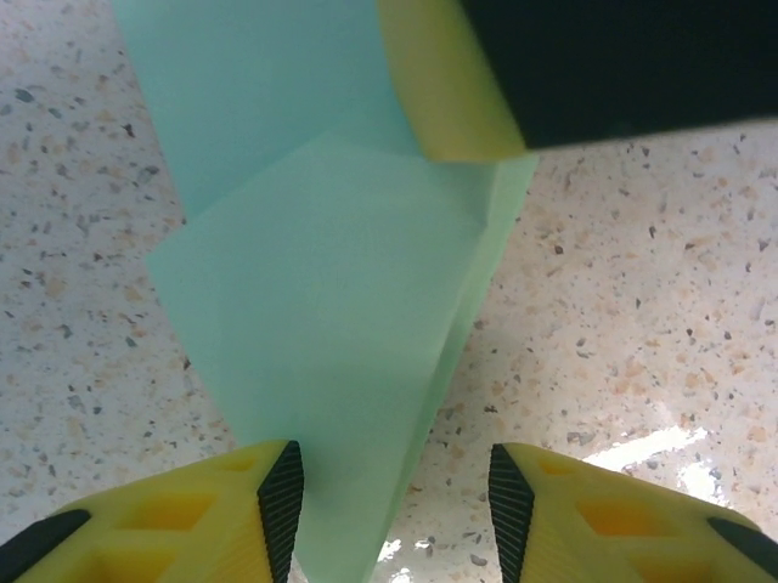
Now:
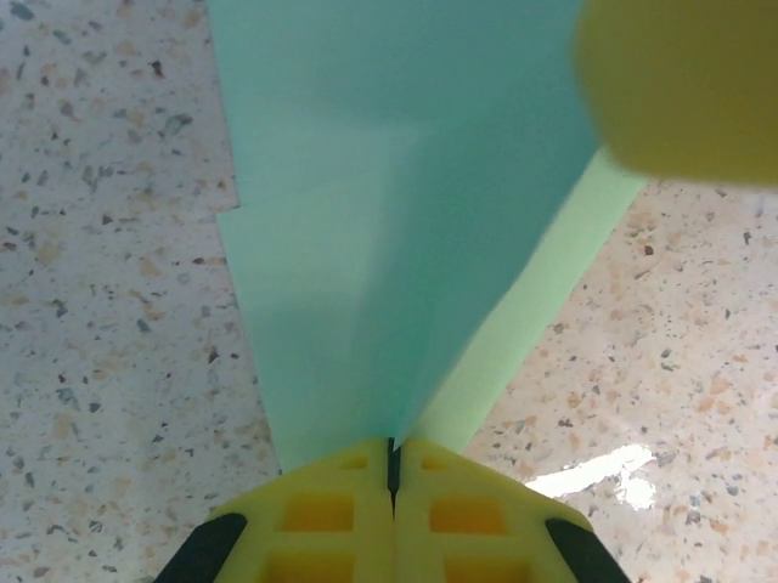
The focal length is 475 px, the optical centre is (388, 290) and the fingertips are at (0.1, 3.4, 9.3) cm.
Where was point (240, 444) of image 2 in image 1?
[213, 437]
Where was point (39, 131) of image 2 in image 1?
[43, 190]
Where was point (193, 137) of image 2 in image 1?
[161, 184]
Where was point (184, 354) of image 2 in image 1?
[164, 363]
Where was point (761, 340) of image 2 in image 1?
[672, 325]
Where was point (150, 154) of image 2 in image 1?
[127, 201]
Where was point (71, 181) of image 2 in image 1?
[68, 228]
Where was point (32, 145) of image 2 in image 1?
[38, 201]
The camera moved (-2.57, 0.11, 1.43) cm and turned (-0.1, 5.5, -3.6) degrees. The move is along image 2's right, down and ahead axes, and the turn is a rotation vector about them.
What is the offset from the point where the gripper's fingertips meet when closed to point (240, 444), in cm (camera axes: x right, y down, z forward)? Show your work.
Same point in image 1: (213, 437)
Lens distortion: small
With the camera's turn undone = (213, 437) rotated by (0.1, -5.5, 3.6) degrees = (150, 429)
Shift in x = 150 - 240 = -90 px
Pixels from centre = 150 - 388 = -238 px
Depth = (focal length * move right - pixels from centre * move ahead) / shift = (475 * (-2.57) - (-238) * 1.43) / (-90) = (-1220.75 - (-340.34)) / (-90) = -880.41 / (-90) = 9.8 cm
Right of the camera = (x - centre x) * depth / focal length = (240 - 388) * 9.8 / 475 = -3.1 cm
Down from the camera = (y - centre y) * depth / focal length = (444 - 290) * 9.8 / 475 = 3.2 cm
From the fingertips = (right, down, depth) - fingertips = (-3.1, 3.2, 9.8) - (0.1, 3.4, 9.3) = (-3.2, -0.2, 0.5) cm
Between the fingers? maybe
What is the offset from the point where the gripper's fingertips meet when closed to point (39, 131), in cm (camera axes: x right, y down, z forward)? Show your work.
Same point in image 1: (43, 190)
Lens distortion: small
With the camera's turn undone = (43, 190) rotated by (0.1, -5.5, 3.6) degrees = (-24, 156)
Shift in x = -24 - 39 = -63 px
Pixels from centre = -24 - 388 = -412 px
Depth = (focal length * move right - pixels from centre * move ahead) / shift = (475 * (-2.57) - (-412) * 1.43) / (-63) = (-1220.75 - (-589.16)) / (-63) = -631.59 / (-63) = 10.0 cm
Right of the camera: about -7.5 cm
Down from the camera: about -3.4 cm
From the fingertips = (right, down, depth) - fingertips = (-7.5, -3.4, 10.0) - (0.1, 3.4, 9.3) = (-7.6, -6.8, 0.7) cm
Between the fingers? no
